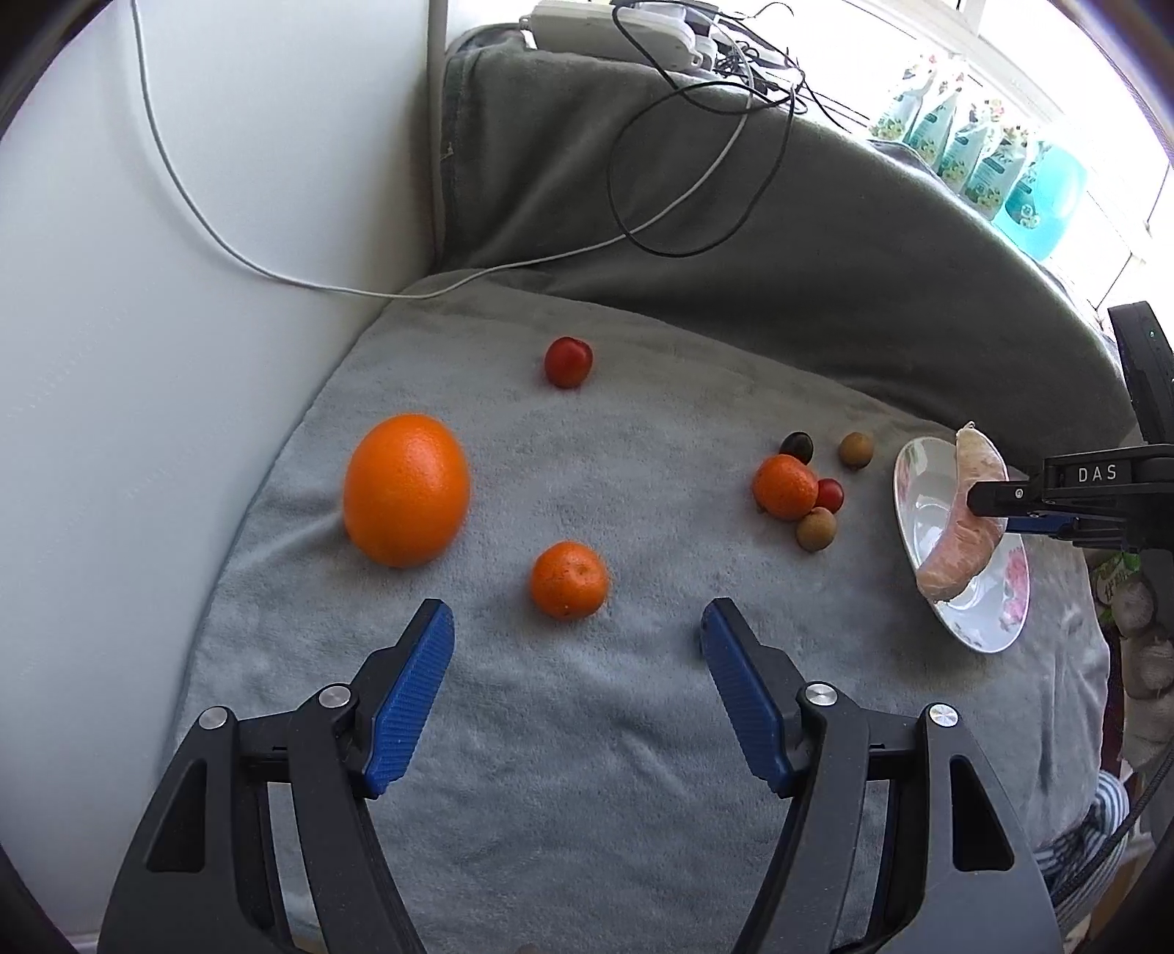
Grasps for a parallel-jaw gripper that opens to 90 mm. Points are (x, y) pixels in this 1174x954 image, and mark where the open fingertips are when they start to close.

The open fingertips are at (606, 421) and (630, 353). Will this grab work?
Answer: No

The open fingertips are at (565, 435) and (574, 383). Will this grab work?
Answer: No

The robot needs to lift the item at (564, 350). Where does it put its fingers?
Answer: [[522, 362], [613, 376]]

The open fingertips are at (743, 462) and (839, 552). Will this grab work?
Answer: Yes

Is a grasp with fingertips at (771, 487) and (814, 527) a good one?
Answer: No

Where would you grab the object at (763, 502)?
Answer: [[733, 500], [841, 514]]

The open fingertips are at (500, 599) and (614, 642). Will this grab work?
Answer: No

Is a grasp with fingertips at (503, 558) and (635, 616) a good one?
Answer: Yes

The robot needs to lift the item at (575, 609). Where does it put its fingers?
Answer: [[512, 568], [624, 605]]

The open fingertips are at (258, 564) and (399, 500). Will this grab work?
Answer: No

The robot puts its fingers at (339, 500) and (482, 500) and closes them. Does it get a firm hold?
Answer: Yes

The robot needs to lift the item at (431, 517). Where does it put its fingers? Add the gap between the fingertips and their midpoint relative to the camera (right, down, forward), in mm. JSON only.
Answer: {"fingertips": [[326, 531], [487, 464]], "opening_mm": 90, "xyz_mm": [-85, 5, 211]}

